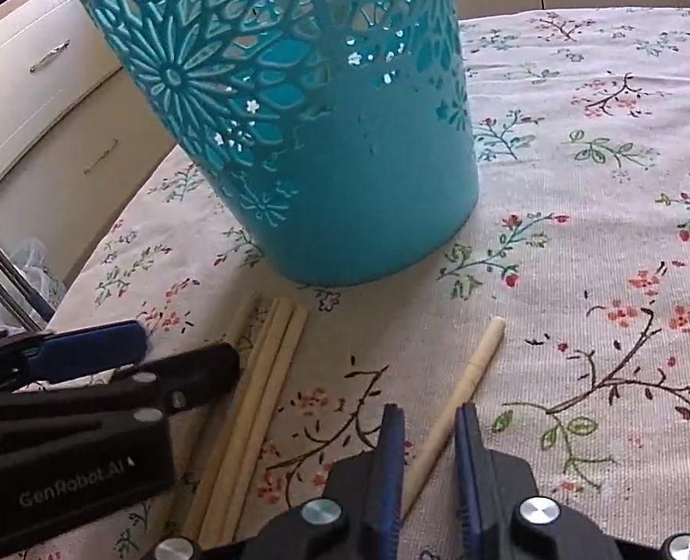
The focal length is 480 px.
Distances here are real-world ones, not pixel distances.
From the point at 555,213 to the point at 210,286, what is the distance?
15.1 cm

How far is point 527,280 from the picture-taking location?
15.1 centimetres

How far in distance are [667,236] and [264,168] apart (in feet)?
0.45

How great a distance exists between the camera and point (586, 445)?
0.10 metres

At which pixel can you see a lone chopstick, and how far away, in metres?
(479, 362), 0.134 metres

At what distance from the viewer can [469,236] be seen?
175mm

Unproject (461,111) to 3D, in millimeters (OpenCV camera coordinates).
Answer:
(40, -61, 160)

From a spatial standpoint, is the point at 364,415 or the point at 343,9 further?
the point at 364,415

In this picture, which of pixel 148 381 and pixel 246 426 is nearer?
pixel 148 381

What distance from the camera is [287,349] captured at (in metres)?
0.17

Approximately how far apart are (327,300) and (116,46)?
0.386ft

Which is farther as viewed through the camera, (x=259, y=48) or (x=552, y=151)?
(x=552, y=151)

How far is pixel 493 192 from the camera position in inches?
7.40

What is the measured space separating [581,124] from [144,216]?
0.26 meters

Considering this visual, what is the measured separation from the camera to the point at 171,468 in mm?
100

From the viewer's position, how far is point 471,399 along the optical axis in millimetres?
130

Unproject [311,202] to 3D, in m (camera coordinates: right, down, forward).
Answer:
(-0.011, -0.025, 0.151)

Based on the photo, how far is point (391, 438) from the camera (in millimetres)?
106
